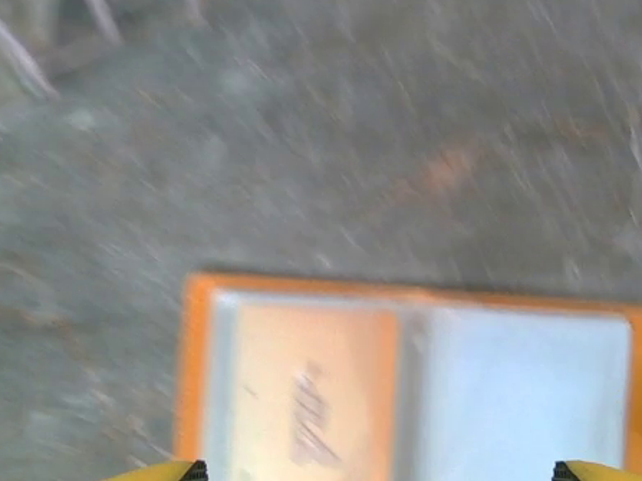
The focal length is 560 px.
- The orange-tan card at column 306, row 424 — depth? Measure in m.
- Approximately 0.182 meters.
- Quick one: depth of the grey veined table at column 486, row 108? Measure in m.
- Approximately 0.186 meters.
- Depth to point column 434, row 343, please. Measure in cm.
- Approximately 17.5 centimeters.
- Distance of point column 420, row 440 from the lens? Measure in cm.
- Approximately 17.2 centimeters.
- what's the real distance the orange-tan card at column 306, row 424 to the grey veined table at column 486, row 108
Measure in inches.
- Approximately 4.7 inches.
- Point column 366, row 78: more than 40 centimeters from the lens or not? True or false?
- False.
